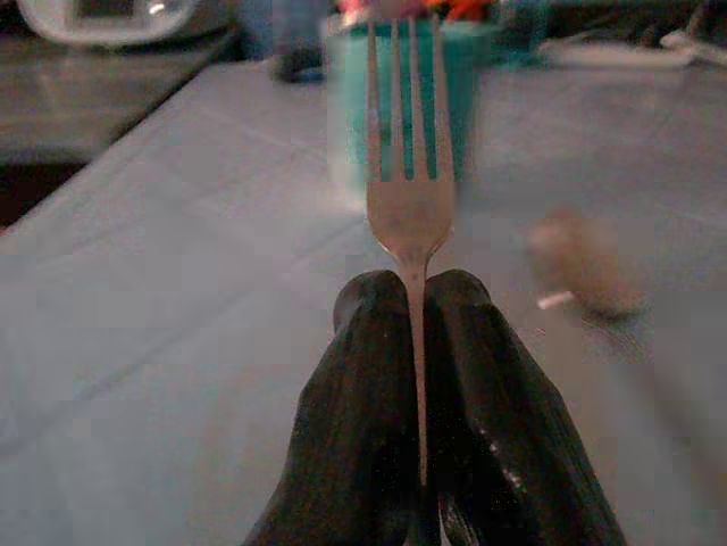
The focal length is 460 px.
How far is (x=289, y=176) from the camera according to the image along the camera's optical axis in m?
0.28

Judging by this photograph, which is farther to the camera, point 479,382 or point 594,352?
point 594,352

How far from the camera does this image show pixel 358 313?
0.257ft

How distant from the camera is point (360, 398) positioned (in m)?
0.06

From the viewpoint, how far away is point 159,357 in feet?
0.53

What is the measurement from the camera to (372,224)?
0.369 feet

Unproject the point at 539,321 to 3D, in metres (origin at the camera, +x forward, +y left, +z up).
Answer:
(0.160, -0.061, -0.019)

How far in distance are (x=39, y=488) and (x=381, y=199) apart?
0.392 feet

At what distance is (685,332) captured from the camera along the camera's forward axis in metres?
0.15

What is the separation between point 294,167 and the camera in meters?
0.29

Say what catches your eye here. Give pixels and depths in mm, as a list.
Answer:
- metal fork [411, 211]: 114 mm

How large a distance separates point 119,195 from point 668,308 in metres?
0.29

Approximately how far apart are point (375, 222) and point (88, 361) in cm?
12.0

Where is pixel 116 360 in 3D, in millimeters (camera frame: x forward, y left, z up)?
(161, 87, -33)

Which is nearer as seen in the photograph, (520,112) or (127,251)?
(127,251)

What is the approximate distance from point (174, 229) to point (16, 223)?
4.16 inches

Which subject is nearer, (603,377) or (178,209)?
(603,377)

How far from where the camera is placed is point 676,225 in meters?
0.20
